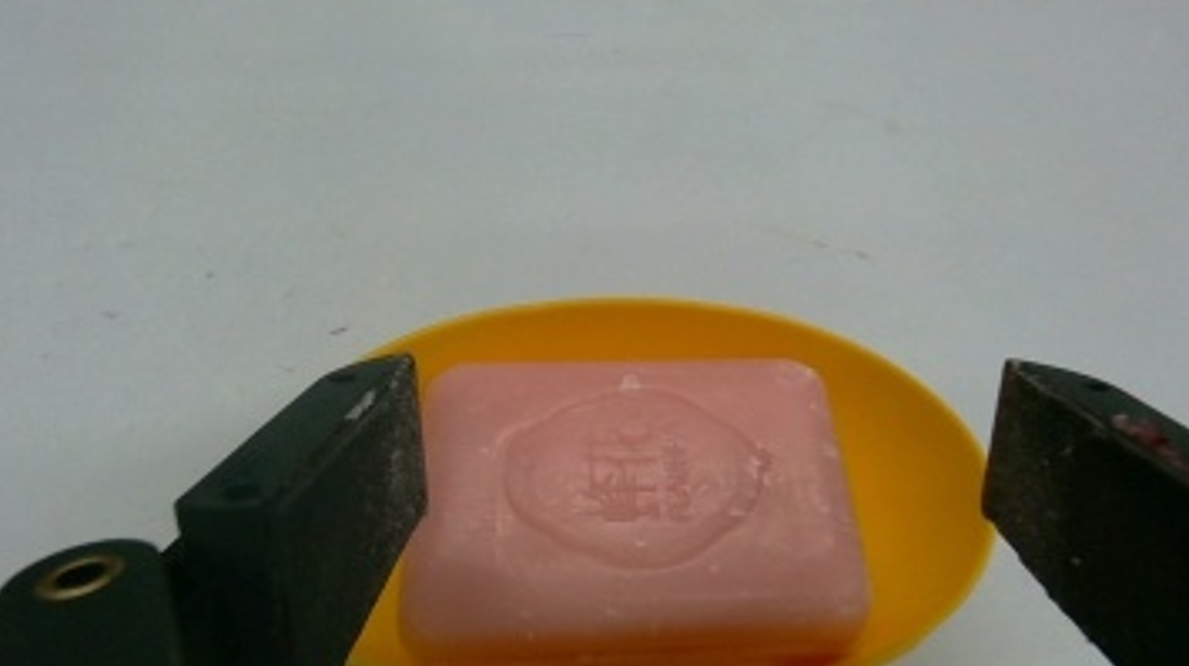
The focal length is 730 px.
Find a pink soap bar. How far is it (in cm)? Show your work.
Location: (634, 537)
Edges: (623, 363), (635, 661)
Size in the image = √((635 − 623)² + (661 − 363)²) = 298 px
Real size ≈ 5.2 cm
Depth = focal length × real size ÷ size in the image = 730 × 5.2 ÷ 298 = 12.7 cm
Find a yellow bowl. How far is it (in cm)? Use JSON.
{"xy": [912, 453], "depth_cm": 14.2}
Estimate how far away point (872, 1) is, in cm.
32.1
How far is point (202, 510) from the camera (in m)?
0.062
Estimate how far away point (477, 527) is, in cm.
12.0
